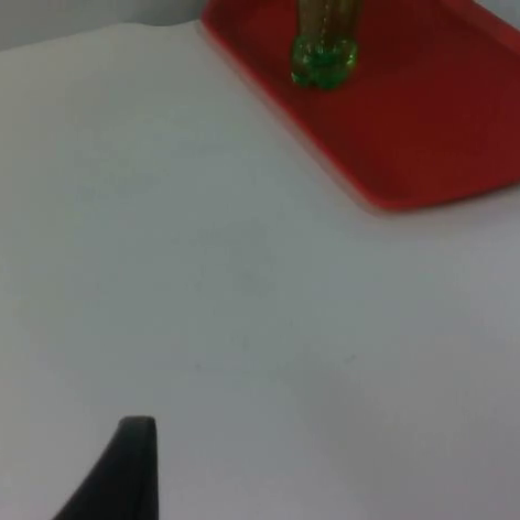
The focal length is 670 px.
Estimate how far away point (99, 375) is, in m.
0.46
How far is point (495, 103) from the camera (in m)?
0.61
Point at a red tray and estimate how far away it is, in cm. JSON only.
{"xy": [421, 129], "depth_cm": 59.6}
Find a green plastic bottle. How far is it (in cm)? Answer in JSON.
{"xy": [323, 54], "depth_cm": 61.9}
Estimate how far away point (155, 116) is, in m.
0.64
